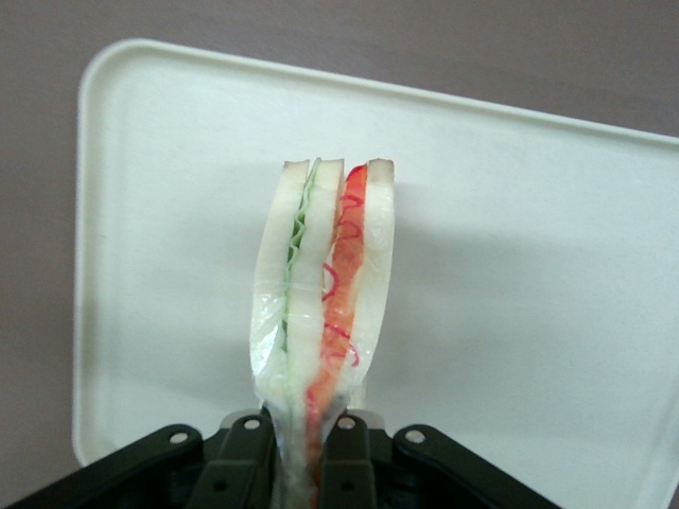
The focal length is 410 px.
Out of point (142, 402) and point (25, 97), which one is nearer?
point (25, 97)

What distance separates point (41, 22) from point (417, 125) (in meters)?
0.198

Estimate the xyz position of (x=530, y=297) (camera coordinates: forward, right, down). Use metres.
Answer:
(0.241, 0.111, 0.022)

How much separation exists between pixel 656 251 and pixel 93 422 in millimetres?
356

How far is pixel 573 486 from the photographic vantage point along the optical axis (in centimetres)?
27.3

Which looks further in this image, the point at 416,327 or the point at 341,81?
the point at 416,327

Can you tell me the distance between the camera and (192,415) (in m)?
0.259

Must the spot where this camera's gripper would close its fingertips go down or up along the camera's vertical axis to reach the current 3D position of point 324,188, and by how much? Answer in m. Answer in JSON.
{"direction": "up", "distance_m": 0.077}

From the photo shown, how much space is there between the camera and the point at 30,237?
0.768 feet

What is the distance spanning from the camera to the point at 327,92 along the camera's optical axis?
21.5 centimetres

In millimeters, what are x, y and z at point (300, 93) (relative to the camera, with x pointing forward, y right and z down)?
(215, -22, -87)

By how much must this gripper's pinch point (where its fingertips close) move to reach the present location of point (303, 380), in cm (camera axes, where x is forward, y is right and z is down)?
(-4.3, 0.1, -1.7)

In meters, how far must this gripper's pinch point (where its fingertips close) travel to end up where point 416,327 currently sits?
0.099

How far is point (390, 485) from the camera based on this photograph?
107 mm

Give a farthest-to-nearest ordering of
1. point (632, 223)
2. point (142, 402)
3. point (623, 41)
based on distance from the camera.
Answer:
1. point (142, 402)
2. point (632, 223)
3. point (623, 41)

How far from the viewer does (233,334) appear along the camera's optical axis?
0.246m

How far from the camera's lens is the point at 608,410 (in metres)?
0.259

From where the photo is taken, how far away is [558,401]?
25.7 cm

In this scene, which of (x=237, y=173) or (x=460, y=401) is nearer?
(x=237, y=173)

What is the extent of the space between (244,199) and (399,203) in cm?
8.6

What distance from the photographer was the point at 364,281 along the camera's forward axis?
129 millimetres

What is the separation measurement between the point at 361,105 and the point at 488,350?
0.160m

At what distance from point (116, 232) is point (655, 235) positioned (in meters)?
0.307

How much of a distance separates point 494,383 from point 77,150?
276 mm

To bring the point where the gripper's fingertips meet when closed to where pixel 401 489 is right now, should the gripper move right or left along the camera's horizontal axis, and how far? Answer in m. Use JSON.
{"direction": "right", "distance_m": 0.027}

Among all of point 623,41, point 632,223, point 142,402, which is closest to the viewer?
point 623,41

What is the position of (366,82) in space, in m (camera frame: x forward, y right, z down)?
(0.211, 0.012, -0.092)
